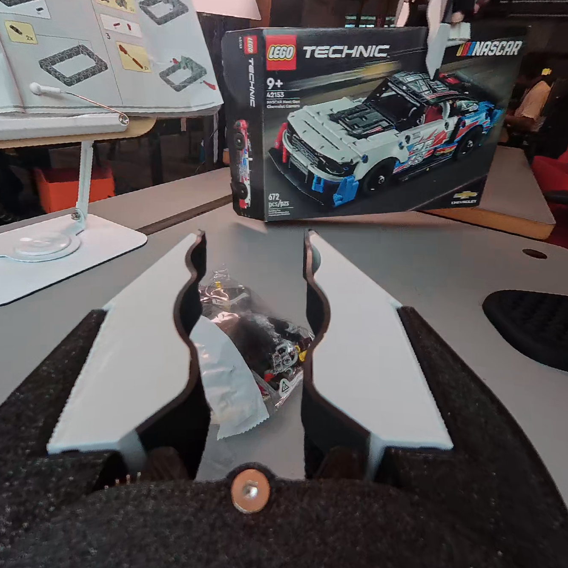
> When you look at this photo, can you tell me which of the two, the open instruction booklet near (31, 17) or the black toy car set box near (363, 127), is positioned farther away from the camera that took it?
the black toy car set box
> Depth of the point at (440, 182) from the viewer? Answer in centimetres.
about 59cm
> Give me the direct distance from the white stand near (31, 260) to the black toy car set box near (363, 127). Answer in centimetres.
about 49cm
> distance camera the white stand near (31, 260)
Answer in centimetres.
about 39cm
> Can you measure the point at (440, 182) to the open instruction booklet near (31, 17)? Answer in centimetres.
about 59cm
